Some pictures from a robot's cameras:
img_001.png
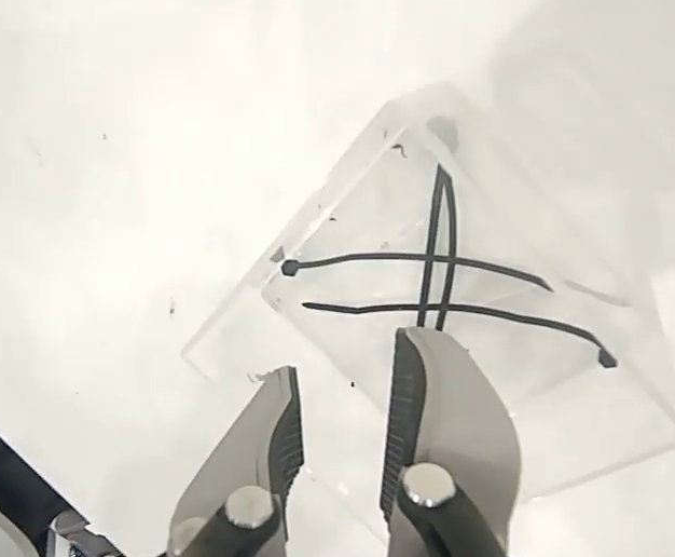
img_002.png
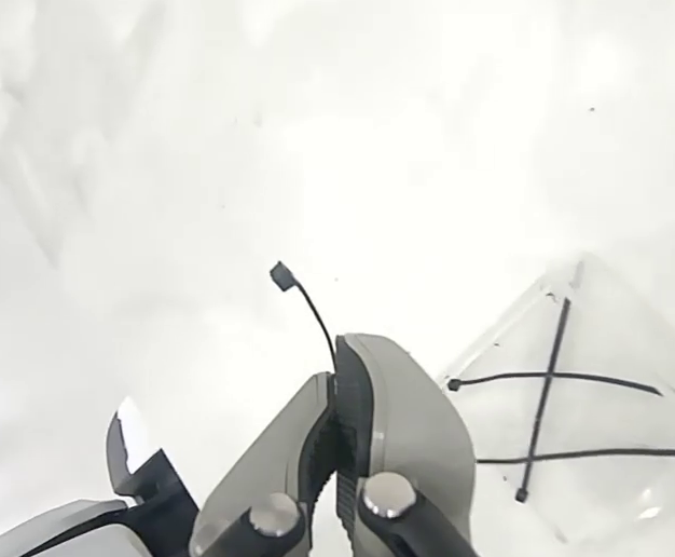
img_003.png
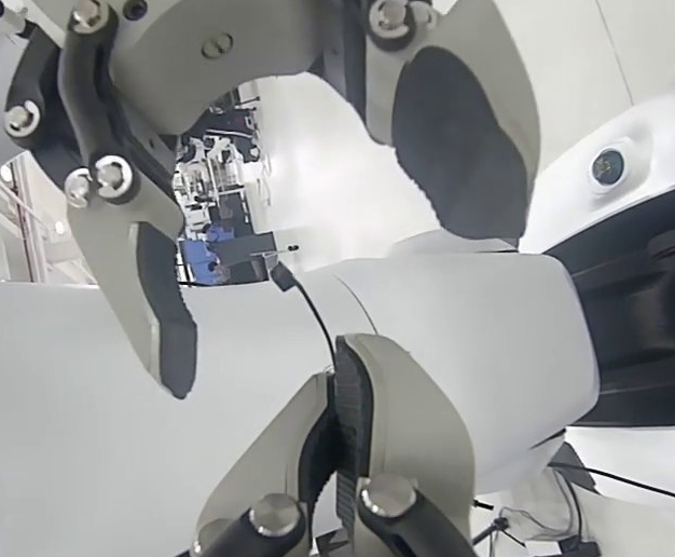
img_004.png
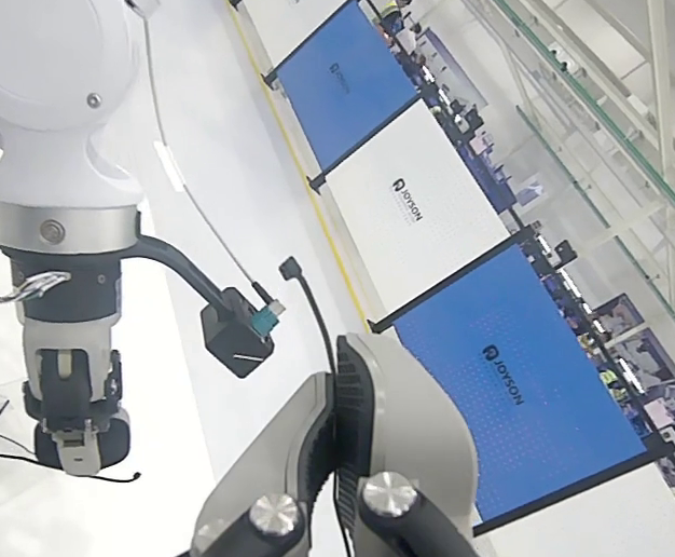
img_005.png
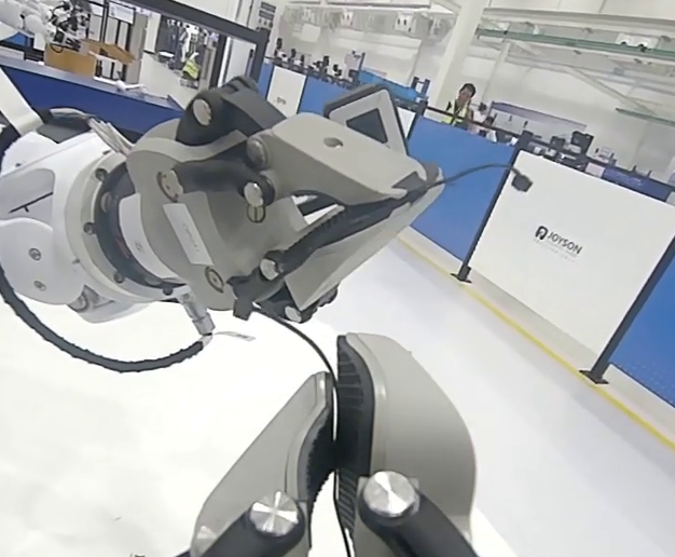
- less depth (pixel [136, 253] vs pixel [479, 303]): pixel [136, 253]
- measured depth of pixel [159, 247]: 20.9 centimeters
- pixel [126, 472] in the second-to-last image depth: 51.5 centimeters
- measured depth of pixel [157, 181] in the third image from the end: 12.6 centimeters
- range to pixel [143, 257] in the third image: 12.0 centimeters
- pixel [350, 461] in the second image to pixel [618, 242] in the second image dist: 12.1 centimeters
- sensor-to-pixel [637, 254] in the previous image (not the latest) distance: 521.3 centimeters
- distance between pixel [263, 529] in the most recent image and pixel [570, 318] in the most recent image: 394.5 centimeters
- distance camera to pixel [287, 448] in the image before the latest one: 10.1 centimeters
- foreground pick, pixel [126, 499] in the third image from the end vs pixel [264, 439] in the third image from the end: pixel [264, 439] in the third image from the end
